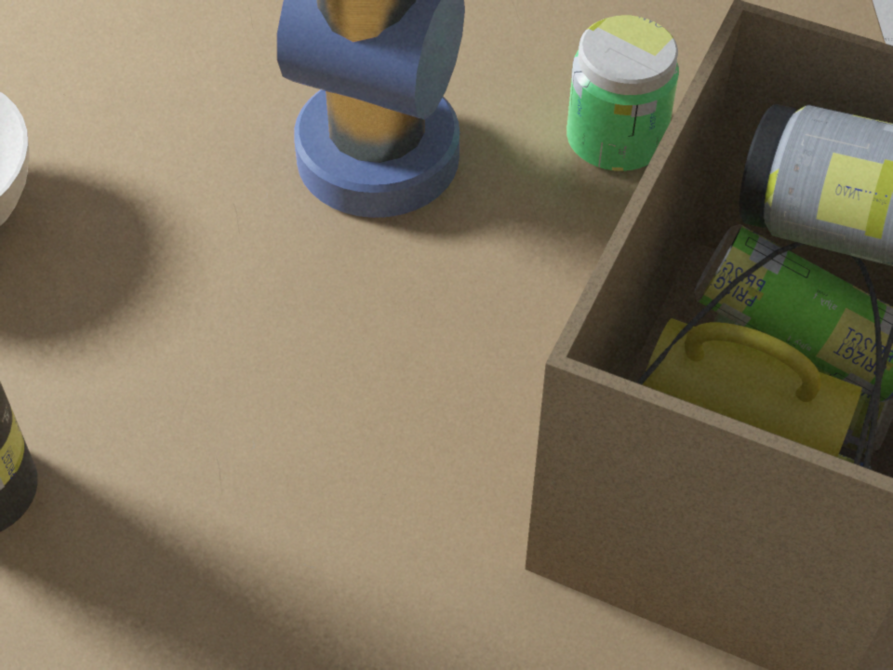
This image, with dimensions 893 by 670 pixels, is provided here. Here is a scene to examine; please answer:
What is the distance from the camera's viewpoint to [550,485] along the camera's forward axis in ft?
2.713

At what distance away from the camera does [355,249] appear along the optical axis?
1068mm

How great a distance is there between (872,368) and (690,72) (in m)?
0.387

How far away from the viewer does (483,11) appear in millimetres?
1220

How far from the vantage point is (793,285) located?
87.2 centimetres

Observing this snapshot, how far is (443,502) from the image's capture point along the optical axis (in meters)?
0.945

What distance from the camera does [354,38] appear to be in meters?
0.975

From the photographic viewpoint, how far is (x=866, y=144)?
820mm

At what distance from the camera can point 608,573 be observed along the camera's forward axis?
0.874m

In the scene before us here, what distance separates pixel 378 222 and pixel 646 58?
0.739 ft

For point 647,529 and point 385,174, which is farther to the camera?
point 385,174

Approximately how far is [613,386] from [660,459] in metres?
0.055

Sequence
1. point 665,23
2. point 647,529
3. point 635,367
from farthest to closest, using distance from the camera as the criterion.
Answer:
point 665,23 → point 635,367 → point 647,529

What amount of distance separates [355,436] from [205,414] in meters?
0.102

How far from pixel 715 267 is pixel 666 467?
16.3 centimetres

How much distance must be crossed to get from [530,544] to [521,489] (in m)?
0.067

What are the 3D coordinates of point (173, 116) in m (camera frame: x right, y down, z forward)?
(-0.211, -0.169, 1.147)

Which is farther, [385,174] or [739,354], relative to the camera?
[385,174]

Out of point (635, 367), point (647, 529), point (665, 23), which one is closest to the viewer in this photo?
point (647, 529)

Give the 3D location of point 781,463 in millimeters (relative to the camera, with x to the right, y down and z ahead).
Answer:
(162, 62, 717)

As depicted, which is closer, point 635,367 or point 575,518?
point 575,518

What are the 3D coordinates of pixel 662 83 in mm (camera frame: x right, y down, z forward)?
(153, -178, 1051)

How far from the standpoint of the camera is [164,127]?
114.0 centimetres
